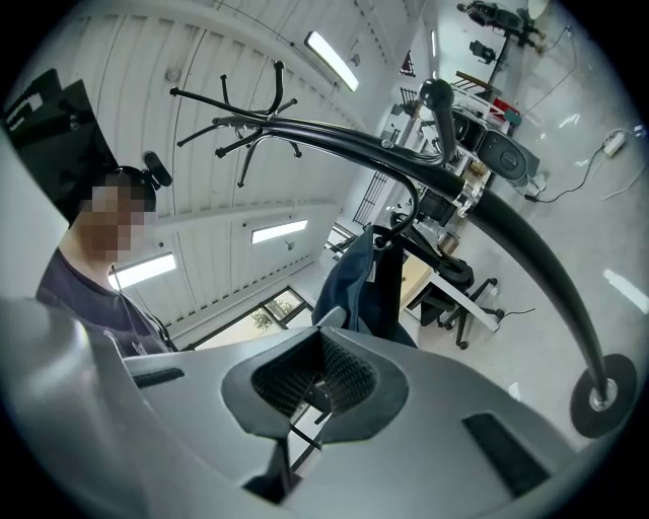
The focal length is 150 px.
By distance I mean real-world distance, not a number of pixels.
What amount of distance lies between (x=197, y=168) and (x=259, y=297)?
2770 mm

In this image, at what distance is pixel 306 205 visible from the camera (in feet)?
9.554

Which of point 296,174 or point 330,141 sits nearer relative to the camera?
point 330,141

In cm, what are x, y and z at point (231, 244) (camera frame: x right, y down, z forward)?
(-137.8, -14.2, 213.9)

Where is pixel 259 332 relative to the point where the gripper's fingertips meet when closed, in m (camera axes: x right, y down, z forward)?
(-1.303, 1.588, 2.743)

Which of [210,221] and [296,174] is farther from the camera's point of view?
[296,174]

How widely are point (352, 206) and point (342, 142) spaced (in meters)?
5.151

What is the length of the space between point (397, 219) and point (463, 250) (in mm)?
1866

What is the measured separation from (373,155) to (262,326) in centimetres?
351.9

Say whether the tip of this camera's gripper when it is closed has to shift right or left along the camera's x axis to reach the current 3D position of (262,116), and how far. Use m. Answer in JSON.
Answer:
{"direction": "left", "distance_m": 0.117}

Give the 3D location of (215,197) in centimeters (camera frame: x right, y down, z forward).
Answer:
(-125.7, -67.2, 153.5)

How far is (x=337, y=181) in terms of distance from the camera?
133.56 inches

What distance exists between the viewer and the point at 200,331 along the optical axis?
2175mm

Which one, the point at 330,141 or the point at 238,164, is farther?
the point at 238,164

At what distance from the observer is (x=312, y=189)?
2.906 m

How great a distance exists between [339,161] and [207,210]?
2702mm

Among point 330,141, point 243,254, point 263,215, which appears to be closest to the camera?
point 330,141

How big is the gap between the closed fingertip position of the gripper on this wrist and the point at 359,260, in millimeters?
127

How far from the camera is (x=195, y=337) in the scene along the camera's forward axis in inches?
82.66

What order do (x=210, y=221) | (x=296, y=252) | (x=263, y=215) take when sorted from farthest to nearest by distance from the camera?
(x=296, y=252)
(x=263, y=215)
(x=210, y=221)

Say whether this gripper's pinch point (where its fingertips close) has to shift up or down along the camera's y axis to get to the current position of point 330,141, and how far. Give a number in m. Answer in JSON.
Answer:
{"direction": "up", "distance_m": 0.231}

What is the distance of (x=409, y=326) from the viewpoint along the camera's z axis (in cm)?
194.8

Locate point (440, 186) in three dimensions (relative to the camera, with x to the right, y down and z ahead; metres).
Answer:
(0.145, -0.083, 0.151)

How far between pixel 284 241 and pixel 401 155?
3.211 meters

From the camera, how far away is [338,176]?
3.307 meters

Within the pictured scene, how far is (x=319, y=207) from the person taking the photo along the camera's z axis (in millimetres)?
3399

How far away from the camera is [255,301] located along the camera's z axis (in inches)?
123.83
